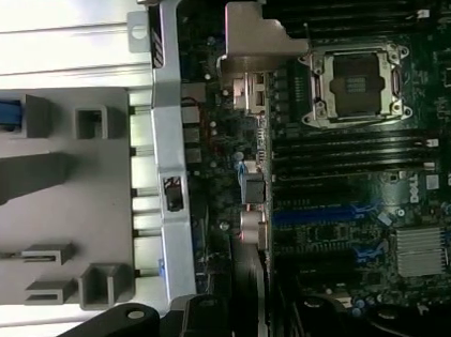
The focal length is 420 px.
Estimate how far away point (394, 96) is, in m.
0.385
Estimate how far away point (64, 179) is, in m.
0.400
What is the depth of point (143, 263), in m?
0.410
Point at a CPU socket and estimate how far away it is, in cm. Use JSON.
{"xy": [354, 76], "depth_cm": 38.3}
